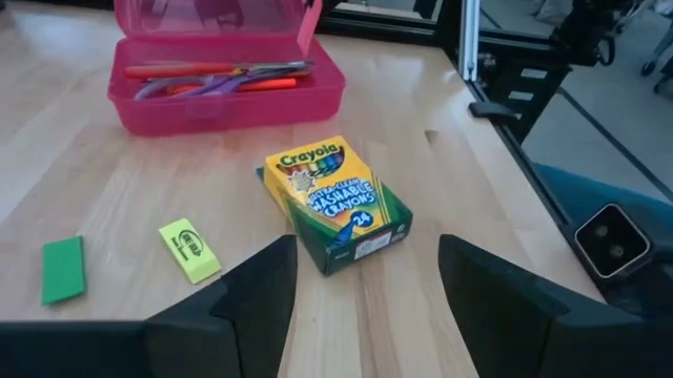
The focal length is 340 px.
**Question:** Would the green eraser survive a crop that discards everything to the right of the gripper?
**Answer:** yes

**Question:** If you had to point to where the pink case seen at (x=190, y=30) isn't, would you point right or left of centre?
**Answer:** right

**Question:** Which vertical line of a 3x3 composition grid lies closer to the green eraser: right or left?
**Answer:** left

